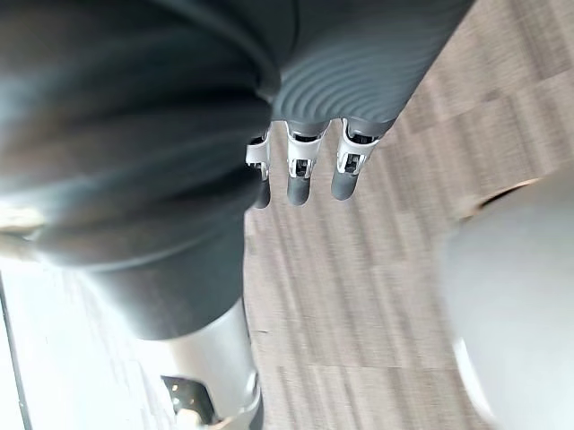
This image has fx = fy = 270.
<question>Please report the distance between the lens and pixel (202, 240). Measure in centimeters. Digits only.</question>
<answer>6.0</answer>
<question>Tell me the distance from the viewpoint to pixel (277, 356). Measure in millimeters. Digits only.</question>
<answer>822</answer>
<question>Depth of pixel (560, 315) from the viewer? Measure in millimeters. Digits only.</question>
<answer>89</answer>
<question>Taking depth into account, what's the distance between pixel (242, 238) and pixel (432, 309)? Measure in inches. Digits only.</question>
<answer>24.0</answer>
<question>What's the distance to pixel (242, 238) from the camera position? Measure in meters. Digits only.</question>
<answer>0.074</answer>
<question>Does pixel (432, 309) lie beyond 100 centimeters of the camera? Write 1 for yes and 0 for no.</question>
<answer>0</answer>
